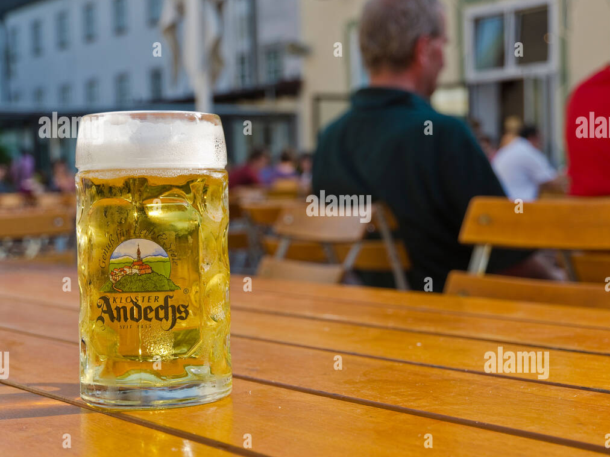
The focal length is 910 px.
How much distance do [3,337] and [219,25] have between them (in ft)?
16.4

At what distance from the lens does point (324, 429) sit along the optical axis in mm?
648

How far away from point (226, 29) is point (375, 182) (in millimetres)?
3414

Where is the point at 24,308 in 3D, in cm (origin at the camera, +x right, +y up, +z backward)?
(-44, -13, -145)

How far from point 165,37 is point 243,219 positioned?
1367mm

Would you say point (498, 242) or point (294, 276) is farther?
point (294, 276)

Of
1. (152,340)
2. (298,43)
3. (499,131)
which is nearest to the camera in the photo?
(152,340)

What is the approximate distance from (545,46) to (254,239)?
23.5ft

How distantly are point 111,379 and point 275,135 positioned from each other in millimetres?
19002

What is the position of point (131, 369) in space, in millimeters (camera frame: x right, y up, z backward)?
(-138, -113, -732)

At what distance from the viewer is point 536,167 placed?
6.59m

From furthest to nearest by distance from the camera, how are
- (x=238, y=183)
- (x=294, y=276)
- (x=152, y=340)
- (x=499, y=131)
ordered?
(x=499, y=131)
(x=238, y=183)
(x=294, y=276)
(x=152, y=340)

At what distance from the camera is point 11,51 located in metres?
33.0

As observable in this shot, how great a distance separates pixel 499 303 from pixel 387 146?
51.5 inches

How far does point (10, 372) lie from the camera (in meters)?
0.91

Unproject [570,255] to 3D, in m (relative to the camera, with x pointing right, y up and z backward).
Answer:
(0.62, -0.06, -2.12)

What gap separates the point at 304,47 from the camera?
15.4 meters

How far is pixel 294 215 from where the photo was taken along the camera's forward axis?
2577 millimetres

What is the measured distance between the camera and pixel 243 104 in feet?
67.8

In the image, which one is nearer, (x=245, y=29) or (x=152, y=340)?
(x=152, y=340)

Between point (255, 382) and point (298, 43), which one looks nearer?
point (255, 382)

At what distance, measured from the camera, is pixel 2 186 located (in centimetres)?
1102

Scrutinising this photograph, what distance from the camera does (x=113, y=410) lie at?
729 millimetres
